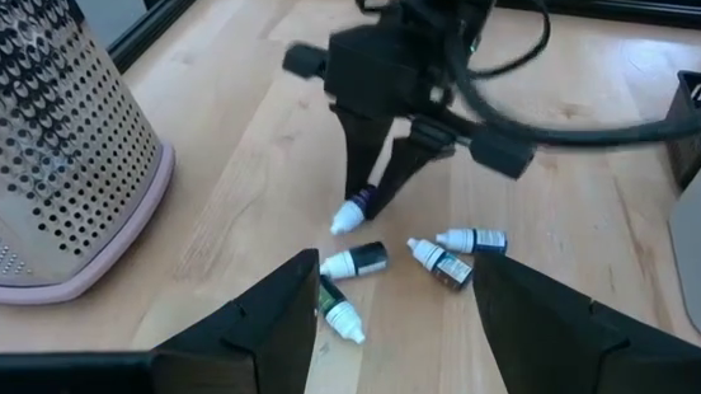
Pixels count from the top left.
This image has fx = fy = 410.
<question>Which is at less depth: pixel 47,66 or pixel 638,239? Tell me briefly.</question>
<answer>Comparing pixel 47,66 with pixel 638,239, the nearer to the camera is pixel 47,66.</answer>
<question>Based on this photo, what's the distance between pixel 638,239 and pixel 22,259? Tell me briefly.</question>
<answer>The distance of pixel 638,239 from pixel 22,259 is about 41.1 centimeters.</answer>
<question>Give the depth of pixel 36,18 relative to the camera. Tell me briefly.</question>
<answer>The range from the camera to pixel 36,18 is 20.4 centimeters.</answer>
<question>Which is at less depth: pixel 76,163 or pixel 537,240? Tell me briefly.</question>
<answer>Of pixel 76,163 and pixel 537,240, the shallower in depth is pixel 76,163.</answer>
<question>Depth of pixel 22,259 from the viewer? Tell me briefly.</question>
<answer>The range from the camera to pixel 22,259 is 23.1 centimeters.</answer>
<question>In this picture, how far from the camera is pixel 114,252? Tell me briefly.</question>
<answer>The estimated depth of pixel 114,252 from the camera is 26.8 centimeters.</answer>
